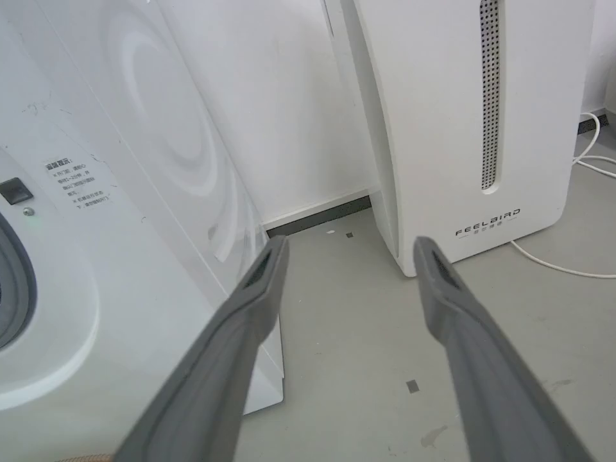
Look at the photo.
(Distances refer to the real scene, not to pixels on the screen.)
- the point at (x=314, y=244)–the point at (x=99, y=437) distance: 23 in
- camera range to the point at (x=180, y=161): 19 in
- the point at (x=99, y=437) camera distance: 21 in
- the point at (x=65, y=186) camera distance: 12 in
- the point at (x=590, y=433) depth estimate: 15 in
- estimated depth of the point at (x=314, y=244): 36 in
